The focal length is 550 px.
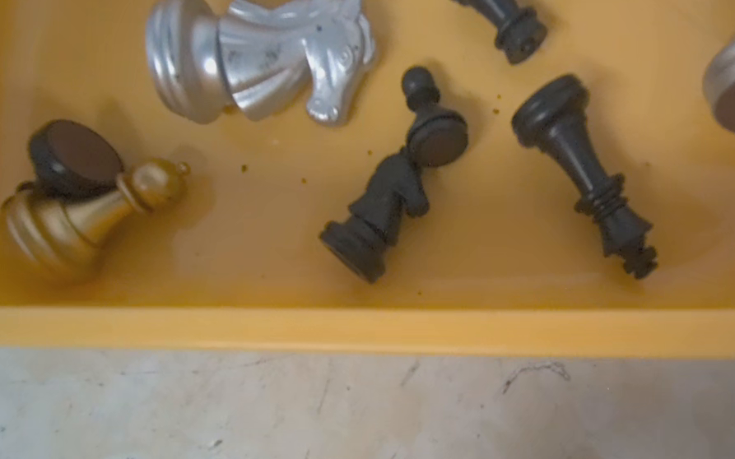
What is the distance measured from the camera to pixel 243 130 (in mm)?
170

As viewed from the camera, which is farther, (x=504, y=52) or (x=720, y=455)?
(x=504, y=52)

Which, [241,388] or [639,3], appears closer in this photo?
[639,3]

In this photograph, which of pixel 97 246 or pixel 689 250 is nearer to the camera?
pixel 689 250

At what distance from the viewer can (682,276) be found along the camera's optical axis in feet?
0.387

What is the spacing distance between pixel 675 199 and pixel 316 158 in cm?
9.5

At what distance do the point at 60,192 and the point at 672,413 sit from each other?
16.2 centimetres

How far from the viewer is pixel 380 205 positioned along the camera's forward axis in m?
0.139

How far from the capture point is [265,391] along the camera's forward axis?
0.156m

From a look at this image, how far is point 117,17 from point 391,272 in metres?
0.115

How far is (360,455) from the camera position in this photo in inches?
5.61

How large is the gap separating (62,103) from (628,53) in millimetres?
160

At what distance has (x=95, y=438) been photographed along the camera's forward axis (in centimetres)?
17.2

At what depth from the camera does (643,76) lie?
0.428 ft

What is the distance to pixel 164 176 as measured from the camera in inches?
6.42

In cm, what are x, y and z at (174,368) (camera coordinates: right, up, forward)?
(-5.0, -3.6, 16.7)

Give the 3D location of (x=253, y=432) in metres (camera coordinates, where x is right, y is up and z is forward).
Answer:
(-0.028, -0.050, 0.155)

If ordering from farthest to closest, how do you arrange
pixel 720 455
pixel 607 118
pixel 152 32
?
pixel 152 32 > pixel 607 118 > pixel 720 455

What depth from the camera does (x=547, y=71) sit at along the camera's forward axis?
0.140 m

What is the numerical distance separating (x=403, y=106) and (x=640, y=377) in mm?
90

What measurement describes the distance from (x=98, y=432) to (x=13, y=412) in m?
0.028

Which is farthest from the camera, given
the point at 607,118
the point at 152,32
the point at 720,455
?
the point at 152,32

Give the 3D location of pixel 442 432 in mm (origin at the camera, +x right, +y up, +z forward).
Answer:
(19, -47, 135)
